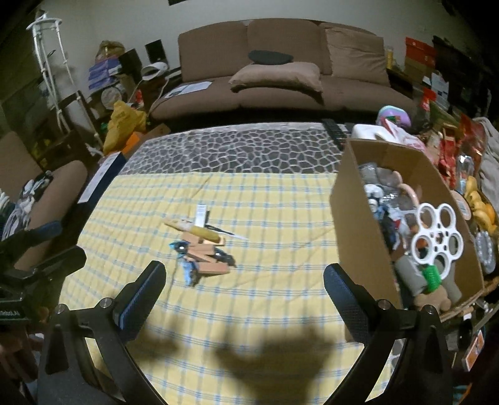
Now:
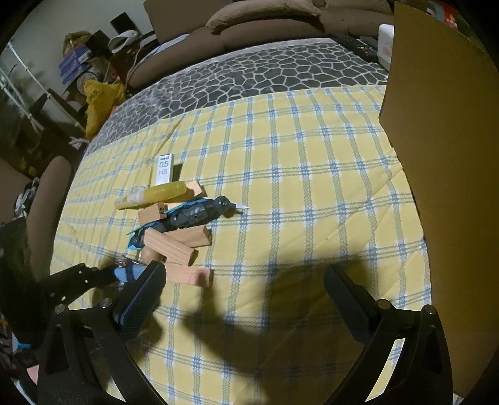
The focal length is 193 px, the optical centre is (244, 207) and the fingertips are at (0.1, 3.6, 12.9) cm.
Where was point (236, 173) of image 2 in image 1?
[243, 220]
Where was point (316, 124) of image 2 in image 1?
[291, 199]
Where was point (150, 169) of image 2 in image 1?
[188, 206]
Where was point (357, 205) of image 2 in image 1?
[303, 244]
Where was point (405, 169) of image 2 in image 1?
[336, 228]
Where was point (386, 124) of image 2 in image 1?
[332, 202]
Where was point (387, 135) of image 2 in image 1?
[330, 209]
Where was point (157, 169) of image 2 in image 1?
[196, 212]
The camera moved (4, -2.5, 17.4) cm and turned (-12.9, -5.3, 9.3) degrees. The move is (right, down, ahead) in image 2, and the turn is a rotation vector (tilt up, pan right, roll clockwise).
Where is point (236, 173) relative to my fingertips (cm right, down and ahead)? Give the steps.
In image 1: (243, 220)
Lens distortion: small
With the camera's turn undone = (243, 220) rotated by (12.9, 5.3, -9.3) degrees = (260, 175)
Disparity in x = 260 - 236 = 24 px
Pixels from centre = 260 - 244 = 16 px
Depth = (focal length * move right - pixels from centre * move ahead) / disparity = (193 * 4 - 16 * 17.4) / 24 = (772 - 278.4) / 24 = 493.6 / 24 = 20.6 cm
Right of the camera = (x - centre x) * depth / focal length = (236 - 244) * 20.6 / 193 = -0.9 cm
Down from the camera = (y - centre y) * depth / focal length = (173 - 207) * 20.6 / 193 = -3.6 cm
Offset = (right, down, depth) - fingertips = (-0.9, -3.6, 20.6) - (0.1, 3.6, 12.9) = (-1.0, -7.2, 7.7) cm
Between the fingers? no
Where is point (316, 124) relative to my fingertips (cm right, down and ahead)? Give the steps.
In image 1: (291, 199)
Lens distortion: too large to triangulate
Depth ≈ 19.8 cm
Right of the camera ≈ 8.4 cm
Down from the camera ≈ -9.6 cm
Offset = (right, down, depth) - fingertips = (8.4, -9.6, 19.8) - (0.1, 3.6, 12.9) = (8.3, -13.2, 6.9) cm
Between the fingers? no
